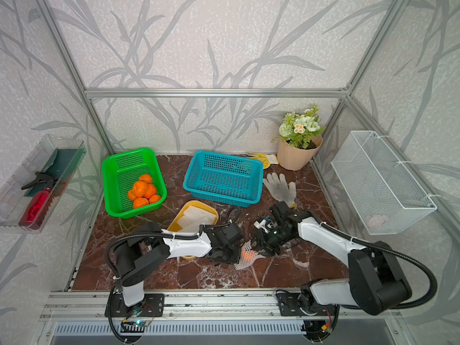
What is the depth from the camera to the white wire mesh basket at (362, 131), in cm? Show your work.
Physical size: about 9.5 cm
Edge pixels: (350, 131), (374, 131)
Size in the image = 374 - 350 = 24 px
Focal length: about 210 px
Depth = focal length * physical size / size in the image = 210 * 9.5 / 24 = 83.1 cm
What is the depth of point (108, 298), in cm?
72.3
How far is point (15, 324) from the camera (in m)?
0.644
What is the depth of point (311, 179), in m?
1.131
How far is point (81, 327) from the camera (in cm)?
71.5
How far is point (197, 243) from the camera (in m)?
0.574
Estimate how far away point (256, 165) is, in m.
1.066
